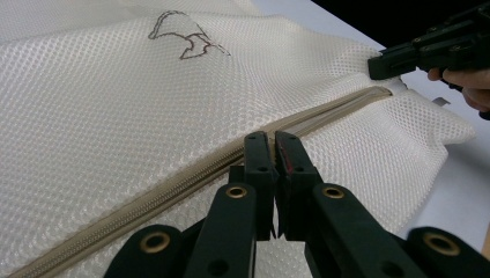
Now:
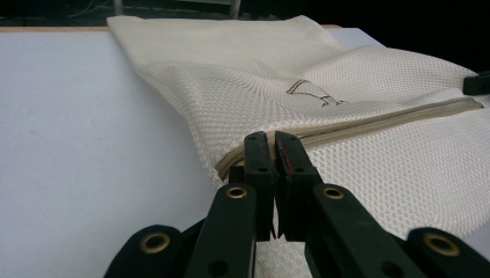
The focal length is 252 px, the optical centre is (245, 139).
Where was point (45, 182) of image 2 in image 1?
out of view
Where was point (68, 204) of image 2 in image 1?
out of view
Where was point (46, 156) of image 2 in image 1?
out of view
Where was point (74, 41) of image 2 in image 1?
out of view
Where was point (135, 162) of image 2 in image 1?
out of view
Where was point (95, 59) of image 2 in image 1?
out of view
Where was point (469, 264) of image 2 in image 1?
on the gripper
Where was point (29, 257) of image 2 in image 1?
out of view
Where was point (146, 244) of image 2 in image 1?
on the gripper
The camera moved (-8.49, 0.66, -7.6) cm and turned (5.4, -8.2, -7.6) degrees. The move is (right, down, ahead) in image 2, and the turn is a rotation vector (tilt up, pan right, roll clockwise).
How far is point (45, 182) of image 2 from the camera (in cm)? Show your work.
In image 1: out of view, so can't triangulate
Depth by eye ≈ 19.3 cm
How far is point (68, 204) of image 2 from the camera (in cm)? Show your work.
In image 1: out of view, so can't triangulate
Depth by eye ≈ 18.6 cm
